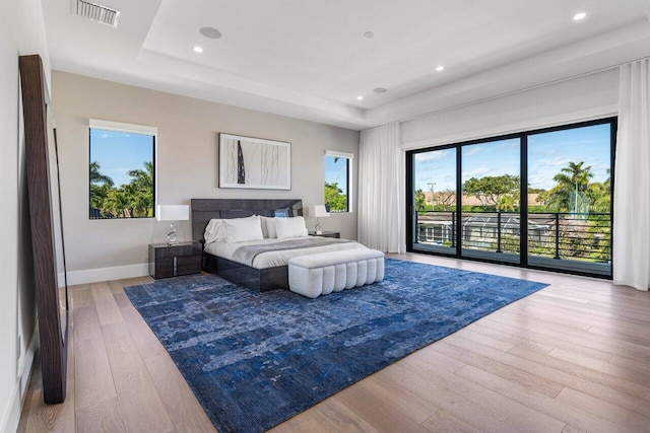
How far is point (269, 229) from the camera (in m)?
5.734
